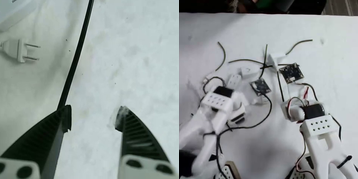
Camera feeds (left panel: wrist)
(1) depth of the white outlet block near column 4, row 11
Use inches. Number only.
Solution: 6.0
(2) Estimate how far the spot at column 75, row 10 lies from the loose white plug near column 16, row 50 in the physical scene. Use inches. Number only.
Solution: 3.0
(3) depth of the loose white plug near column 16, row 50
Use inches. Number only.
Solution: 6.9
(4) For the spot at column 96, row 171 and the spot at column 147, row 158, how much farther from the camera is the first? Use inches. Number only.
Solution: 4.2
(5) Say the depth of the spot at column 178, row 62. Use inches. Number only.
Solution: 7.6
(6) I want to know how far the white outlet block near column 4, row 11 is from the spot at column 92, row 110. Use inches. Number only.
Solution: 5.2
